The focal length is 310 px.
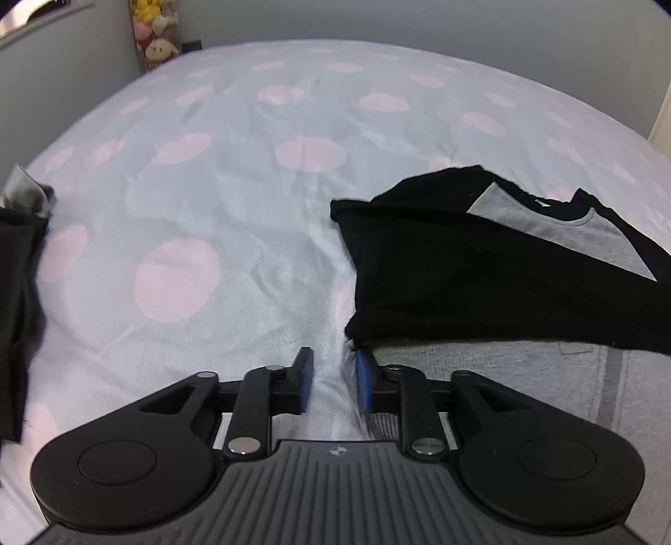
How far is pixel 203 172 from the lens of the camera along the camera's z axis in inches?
10.58

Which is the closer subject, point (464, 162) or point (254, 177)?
point (254, 177)

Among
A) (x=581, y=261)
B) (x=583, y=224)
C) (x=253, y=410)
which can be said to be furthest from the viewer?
(x=583, y=224)

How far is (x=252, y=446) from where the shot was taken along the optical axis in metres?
0.06

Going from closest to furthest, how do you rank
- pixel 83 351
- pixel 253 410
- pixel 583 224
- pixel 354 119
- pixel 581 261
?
pixel 253 410
pixel 83 351
pixel 581 261
pixel 583 224
pixel 354 119

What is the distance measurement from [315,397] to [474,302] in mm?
113

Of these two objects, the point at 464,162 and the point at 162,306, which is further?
the point at 464,162

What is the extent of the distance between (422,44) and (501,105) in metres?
1.11

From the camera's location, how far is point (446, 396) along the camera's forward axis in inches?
3.64

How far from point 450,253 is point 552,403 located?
124 mm

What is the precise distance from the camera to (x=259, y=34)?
1.22 meters

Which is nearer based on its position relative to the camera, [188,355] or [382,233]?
[188,355]

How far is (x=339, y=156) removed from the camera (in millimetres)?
285

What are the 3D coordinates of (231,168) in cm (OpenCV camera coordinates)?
(-10.0, -10.7, 27.2)

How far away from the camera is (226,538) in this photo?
0.116 feet

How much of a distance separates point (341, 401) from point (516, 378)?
0.11 m

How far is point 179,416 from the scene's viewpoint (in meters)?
0.07

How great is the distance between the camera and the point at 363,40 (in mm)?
1200

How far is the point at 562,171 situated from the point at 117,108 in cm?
76.0

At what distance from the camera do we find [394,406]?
98mm

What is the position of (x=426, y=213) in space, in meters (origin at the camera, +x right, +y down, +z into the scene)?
(0.065, -0.049, 0.219)

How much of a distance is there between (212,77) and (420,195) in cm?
49.1

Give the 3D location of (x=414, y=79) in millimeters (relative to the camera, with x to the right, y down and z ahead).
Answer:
(138, -360, 464)
